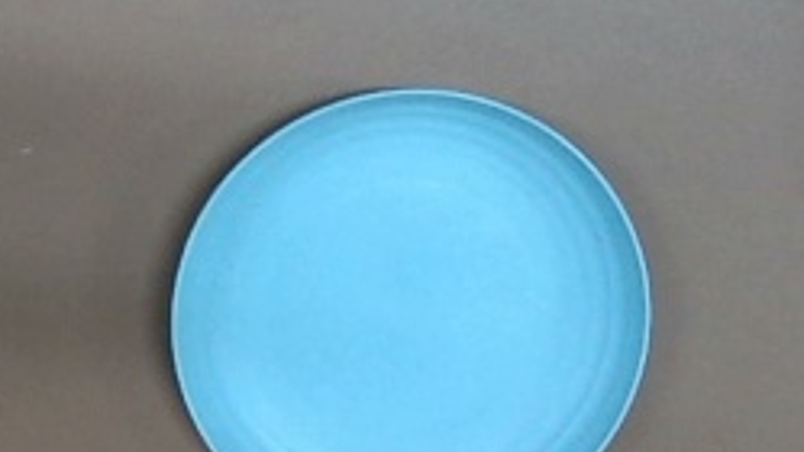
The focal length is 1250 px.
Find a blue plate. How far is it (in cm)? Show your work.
Location: (411, 308)
Edges: (172, 319), (647, 319)
Span in pixels = 647 − 172 = 475 px
Real span ≈ 20.3 cm
Depth = focal length × real span ÷ span in pixels = 1250 × 20.3 ÷ 475 = 53.4 cm
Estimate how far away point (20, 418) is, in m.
0.561
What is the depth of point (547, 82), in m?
0.525
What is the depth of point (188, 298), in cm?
53.4
